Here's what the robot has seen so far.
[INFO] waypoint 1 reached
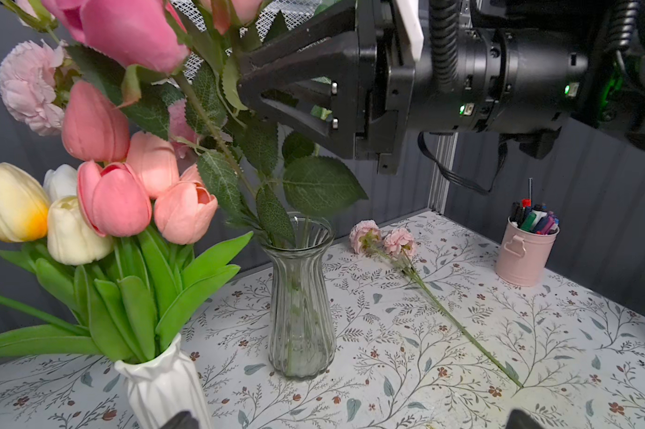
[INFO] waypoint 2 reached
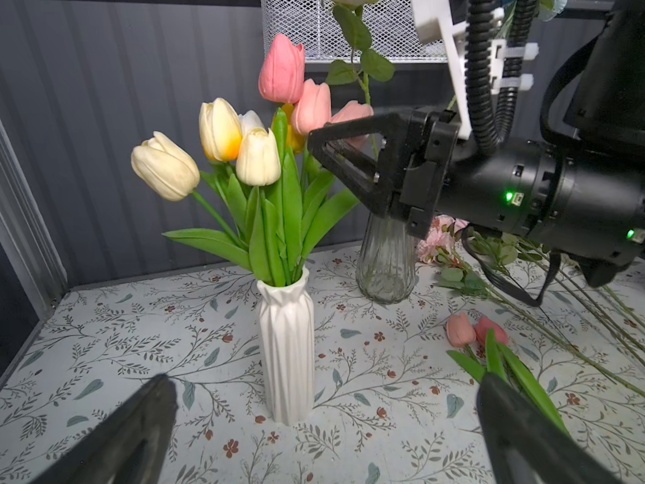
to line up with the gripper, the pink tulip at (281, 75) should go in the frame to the right.
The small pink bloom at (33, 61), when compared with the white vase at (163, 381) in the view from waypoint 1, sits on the left.
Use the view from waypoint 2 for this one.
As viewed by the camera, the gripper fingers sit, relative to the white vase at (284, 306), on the right.
